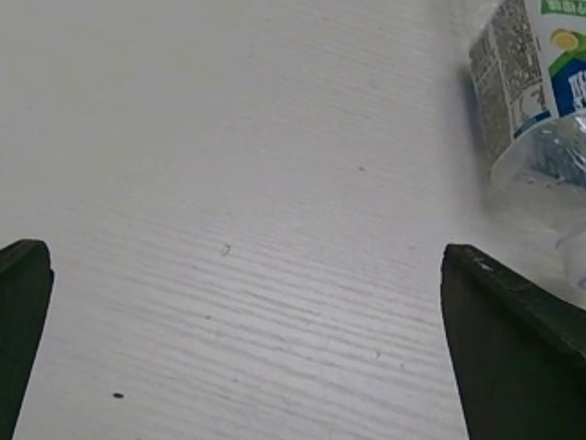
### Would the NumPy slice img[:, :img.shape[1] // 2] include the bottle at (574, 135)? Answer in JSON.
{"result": "no"}

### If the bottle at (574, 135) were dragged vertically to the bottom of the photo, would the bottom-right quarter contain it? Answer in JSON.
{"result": "yes"}

